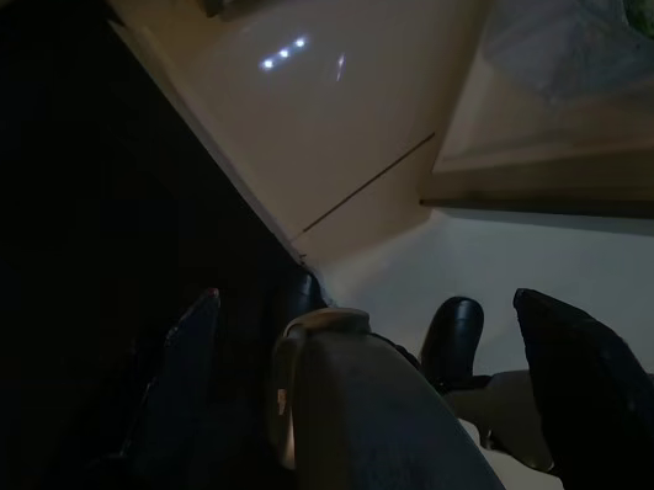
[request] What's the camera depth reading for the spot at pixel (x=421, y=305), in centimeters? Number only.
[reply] 64.6
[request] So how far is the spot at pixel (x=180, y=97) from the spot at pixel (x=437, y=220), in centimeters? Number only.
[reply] 35.8
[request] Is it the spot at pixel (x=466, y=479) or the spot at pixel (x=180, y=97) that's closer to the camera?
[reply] spot at pixel (x=466, y=479)
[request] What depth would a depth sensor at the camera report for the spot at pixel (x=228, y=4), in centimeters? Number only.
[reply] 59.9
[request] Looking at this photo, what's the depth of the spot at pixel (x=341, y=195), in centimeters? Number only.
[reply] 65.0
